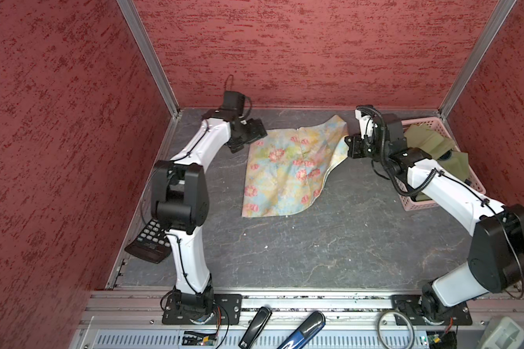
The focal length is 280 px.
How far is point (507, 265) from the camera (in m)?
0.444
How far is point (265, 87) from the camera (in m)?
1.191
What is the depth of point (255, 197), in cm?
96.3
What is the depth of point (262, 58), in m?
1.068
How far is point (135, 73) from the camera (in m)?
0.984
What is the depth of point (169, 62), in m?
1.091
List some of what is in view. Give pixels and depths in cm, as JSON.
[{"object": "coiled grey cable ring", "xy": [391, 310], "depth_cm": 75.9}, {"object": "blue black stapler", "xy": [312, 325], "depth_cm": 68.1}]
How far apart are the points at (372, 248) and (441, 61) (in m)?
0.749
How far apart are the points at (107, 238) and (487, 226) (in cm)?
96.6
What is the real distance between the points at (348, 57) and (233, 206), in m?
0.684
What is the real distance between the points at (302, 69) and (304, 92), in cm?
11.9
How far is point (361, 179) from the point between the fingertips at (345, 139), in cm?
21.5
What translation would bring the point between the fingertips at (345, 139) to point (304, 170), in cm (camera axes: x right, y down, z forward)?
-12.4, 11.4, 14.2
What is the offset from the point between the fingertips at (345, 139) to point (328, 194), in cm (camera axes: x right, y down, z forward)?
-4.4, 19.4, 10.1
